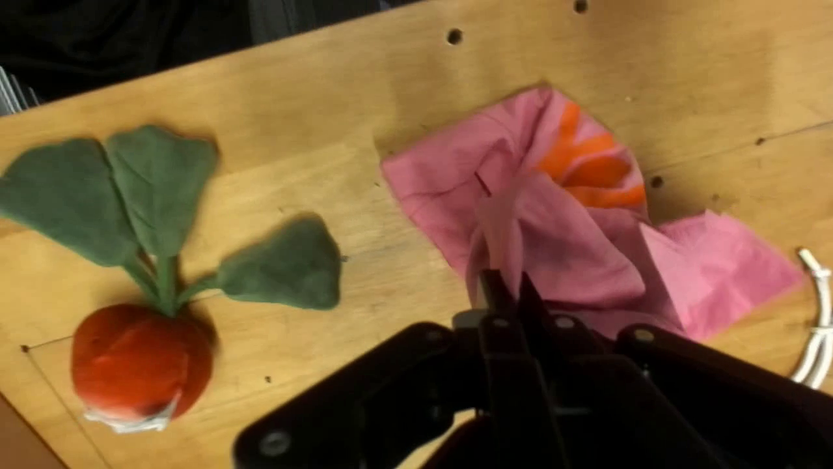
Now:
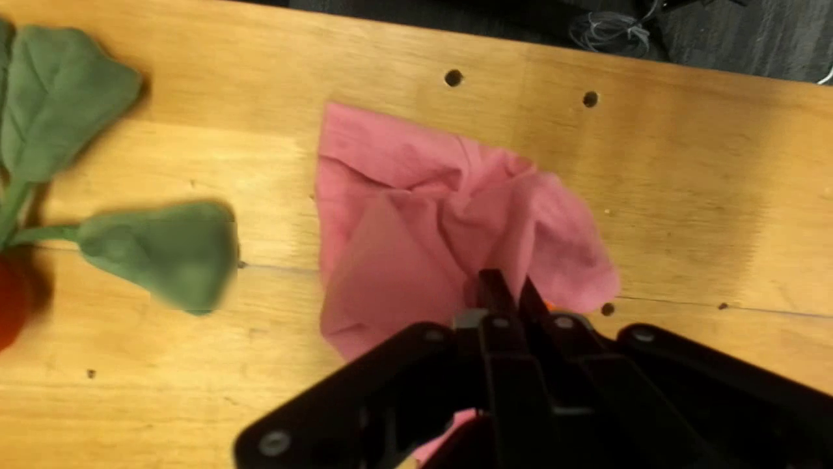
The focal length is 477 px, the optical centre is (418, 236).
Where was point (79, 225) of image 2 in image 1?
[216, 275]
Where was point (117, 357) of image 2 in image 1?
[278, 360]
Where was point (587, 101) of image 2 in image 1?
[578, 8]
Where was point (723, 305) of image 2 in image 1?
[760, 139]
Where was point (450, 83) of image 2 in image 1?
[453, 42]
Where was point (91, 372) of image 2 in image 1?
[268, 378]
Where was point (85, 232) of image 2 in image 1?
[222, 278]
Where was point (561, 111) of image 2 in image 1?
[557, 26]
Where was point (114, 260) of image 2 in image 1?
[252, 292]
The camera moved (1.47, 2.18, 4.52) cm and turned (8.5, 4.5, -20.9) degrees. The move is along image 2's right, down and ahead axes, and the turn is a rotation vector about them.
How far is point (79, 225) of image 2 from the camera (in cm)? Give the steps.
Match in image 1: (216, 275)
Lens distortion: small
Corrected for the turn = (216, 275) rotated by (-8.5, -4.5, 20.9) degrees = (154, 263)
Parallax in x = 154 - 79 = 75 px
Pixels from centre = 154 - 418 = -264 px
Depth = (focal length * move right - pixels from centre * move ahead) / parallax = (477 * 1.47 - (-264) * 4.52) / 75 = (701.19 - (-1193.28)) / 75 = 1894.47 / 75 = 25.3 cm
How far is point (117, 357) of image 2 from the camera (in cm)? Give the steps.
Match in image 1: (278, 360)
Lens distortion: small
Corrected for the turn = (278, 360) rotated by (-8.5, -4.5, 20.9) degrees = (178, 372)
Parallax in x = 178 - 117 = 61 px
Pixels from centre = 178 - 418 = -240 px
Depth = (focal length * move right - pixels from centre * move ahead) / parallax = (477 * 1.47 - (-240) * 4.52) / 61 = (701.19 - (-1084.8)) / 61 = 1785.99 / 61 = 29.3 cm
